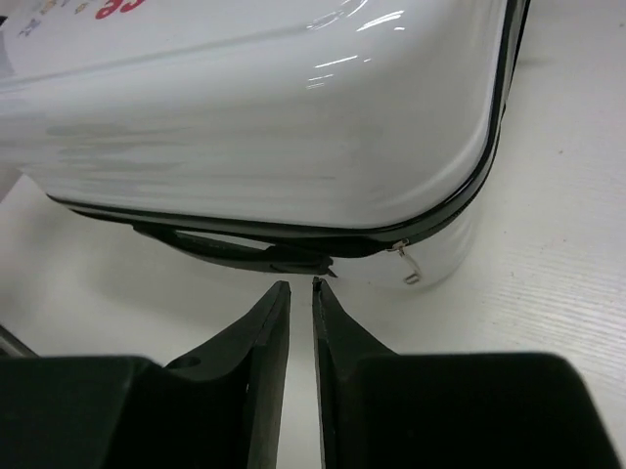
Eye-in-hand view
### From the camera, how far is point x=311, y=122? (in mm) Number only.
149

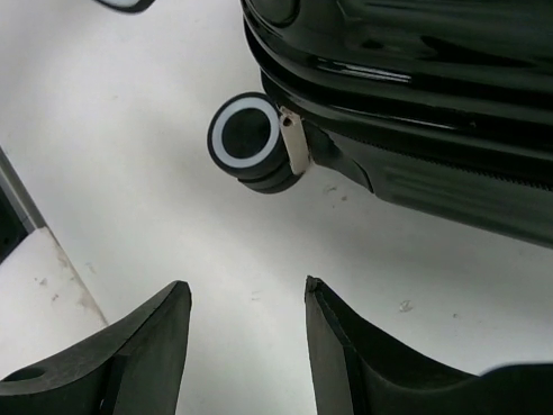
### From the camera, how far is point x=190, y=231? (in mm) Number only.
321

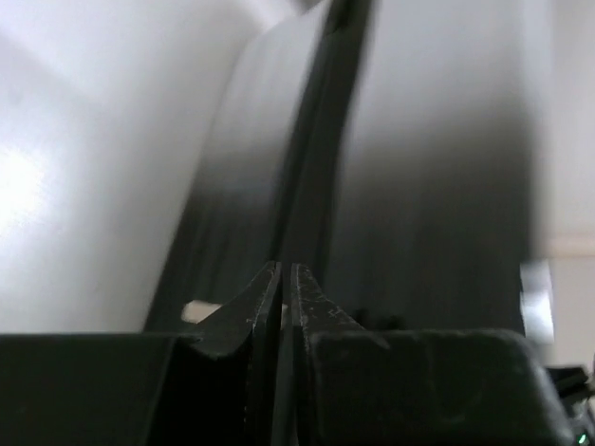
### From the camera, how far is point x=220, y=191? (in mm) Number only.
276

